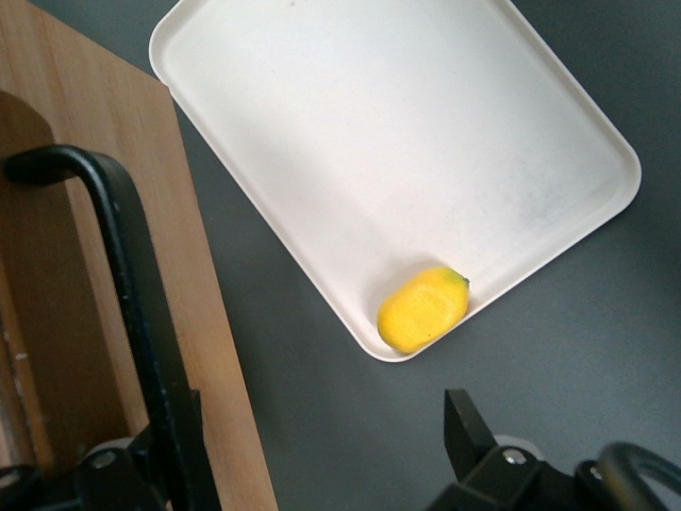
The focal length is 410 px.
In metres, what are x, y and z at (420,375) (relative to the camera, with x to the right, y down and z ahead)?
(0.069, 0.108, 0.372)

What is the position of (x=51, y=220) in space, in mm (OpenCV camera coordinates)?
(-92, -11, 128)

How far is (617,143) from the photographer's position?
0.317 meters

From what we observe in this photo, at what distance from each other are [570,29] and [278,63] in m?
0.244

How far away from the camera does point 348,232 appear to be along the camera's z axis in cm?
37.1

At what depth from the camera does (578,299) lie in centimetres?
34.0

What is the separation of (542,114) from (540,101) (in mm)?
10

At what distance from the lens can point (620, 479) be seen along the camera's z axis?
0.085 m

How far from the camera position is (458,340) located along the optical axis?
0.363 m

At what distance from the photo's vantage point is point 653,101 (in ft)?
1.033

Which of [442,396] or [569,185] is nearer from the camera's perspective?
[569,185]

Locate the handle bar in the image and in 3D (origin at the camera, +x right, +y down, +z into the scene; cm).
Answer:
(128, 287), at (-5.5, 0.8, 10.4)

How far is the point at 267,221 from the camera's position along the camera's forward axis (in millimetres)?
385

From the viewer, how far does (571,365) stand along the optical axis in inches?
13.60

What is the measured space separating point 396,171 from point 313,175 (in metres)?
0.075

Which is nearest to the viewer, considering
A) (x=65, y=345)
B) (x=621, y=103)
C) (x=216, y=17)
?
(x=65, y=345)

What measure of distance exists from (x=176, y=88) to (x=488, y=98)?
289 millimetres

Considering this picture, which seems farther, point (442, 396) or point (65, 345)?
point (442, 396)
